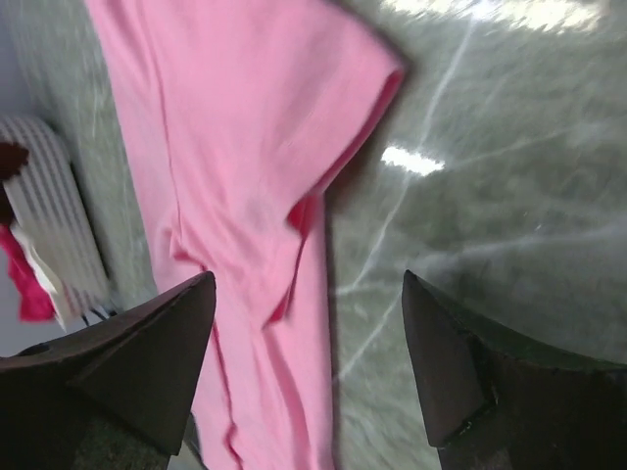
point [25, 258] z distance from camera (centimeters):
52
camera-to-point [507, 162] distance (centimeters):
11
point [28, 381] camera depth (centimeters):
6
estimated depth of point [532, 435] (centimeters):
6
depth reading for point [102, 215] (centimeters):
54
point [344, 365] distance to camera (centimeters):
22
depth at point [463, 333] (centimeters):
9
